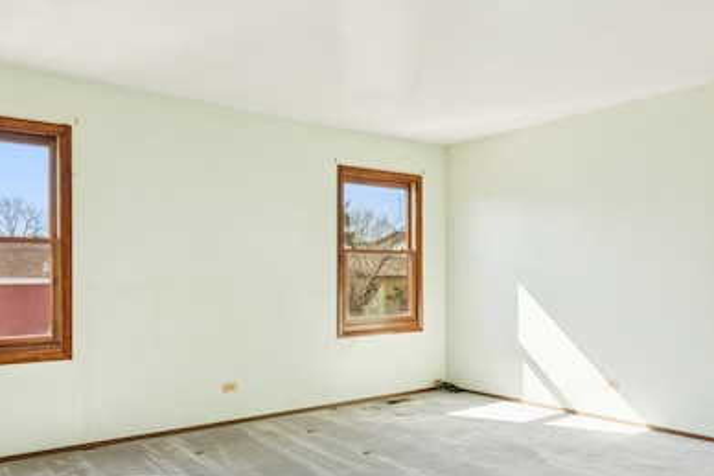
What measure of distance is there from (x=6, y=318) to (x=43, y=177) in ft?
3.45

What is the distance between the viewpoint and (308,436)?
181 inches

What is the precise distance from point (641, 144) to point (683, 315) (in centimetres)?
145

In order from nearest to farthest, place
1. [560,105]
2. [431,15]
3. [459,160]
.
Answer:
[431,15] < [560,105] < [459,160]

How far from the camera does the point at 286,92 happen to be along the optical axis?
4.84m

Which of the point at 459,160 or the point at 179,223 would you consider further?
the point at 459,160

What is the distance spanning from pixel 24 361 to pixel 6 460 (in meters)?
0.68

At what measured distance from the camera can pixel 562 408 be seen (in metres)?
5.72

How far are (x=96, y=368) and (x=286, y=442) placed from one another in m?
1.53

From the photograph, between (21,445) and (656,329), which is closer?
(21,445)

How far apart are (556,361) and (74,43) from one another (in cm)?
482

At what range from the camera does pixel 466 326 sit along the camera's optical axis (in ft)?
21.6

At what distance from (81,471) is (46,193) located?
78.1 inches

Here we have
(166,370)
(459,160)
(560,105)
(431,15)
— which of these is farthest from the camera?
(459,160)

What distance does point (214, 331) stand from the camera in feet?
16.1

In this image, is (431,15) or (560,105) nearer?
(431,15)

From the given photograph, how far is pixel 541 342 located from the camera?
5.89 m

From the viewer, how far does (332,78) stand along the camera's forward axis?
4518 millimetres

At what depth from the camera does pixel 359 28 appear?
3.67 metres

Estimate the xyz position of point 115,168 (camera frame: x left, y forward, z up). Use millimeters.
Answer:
(1847, 4424, 530)

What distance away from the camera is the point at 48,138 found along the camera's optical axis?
4.19m

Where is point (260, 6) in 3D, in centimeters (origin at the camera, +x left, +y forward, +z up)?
(54, 334, 126)

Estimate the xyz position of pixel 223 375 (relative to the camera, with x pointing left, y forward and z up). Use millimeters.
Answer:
(1150, 4949, -1185)
